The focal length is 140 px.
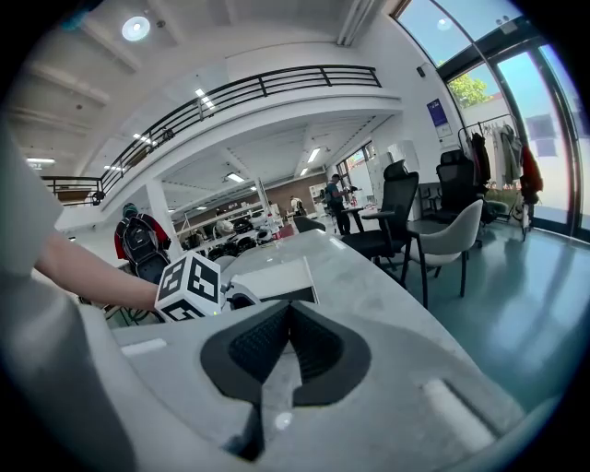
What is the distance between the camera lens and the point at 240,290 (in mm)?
246

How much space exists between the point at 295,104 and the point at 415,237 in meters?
2.55

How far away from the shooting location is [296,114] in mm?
1895

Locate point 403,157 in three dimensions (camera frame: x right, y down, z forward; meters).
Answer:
(2.280, -1.541, 2.202)

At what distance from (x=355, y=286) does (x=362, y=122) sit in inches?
167.70

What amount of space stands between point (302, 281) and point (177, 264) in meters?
0.25

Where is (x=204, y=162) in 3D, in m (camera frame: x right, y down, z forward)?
(-2.102, -1.657, 2.792)

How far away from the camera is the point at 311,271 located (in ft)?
1.60

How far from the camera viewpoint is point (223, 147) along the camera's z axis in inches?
86.18

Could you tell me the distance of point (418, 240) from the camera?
2.146 feet

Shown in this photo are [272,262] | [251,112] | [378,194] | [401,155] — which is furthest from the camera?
[378,194]

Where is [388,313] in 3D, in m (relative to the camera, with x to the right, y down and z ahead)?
(0.192, 0.163, 0.221)

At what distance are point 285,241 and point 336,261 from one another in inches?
21.62

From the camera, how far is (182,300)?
4.62 inches

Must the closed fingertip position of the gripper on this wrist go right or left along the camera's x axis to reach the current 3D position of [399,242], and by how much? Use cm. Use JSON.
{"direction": "right", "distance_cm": 86.1}

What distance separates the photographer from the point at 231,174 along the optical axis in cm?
346.9

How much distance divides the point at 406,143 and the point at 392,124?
0.69 m

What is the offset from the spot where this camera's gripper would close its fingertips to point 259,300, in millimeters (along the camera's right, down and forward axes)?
(-68, 103, 189)

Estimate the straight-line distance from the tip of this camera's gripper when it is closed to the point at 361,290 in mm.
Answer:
290

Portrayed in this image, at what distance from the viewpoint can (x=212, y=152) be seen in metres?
2.21

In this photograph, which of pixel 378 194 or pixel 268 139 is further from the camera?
pixel 378 194

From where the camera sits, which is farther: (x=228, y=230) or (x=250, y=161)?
(x=250, y=161)

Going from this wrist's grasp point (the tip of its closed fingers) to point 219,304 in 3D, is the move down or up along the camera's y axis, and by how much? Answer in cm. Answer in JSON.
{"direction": "down", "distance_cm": 4.4}

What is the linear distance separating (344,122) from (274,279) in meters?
3.94

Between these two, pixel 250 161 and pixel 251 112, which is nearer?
pixel 251 112

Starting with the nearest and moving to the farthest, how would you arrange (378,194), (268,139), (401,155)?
1. (401,155)
2. (268,139)
3. (378,194)

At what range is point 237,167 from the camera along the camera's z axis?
3.60 m
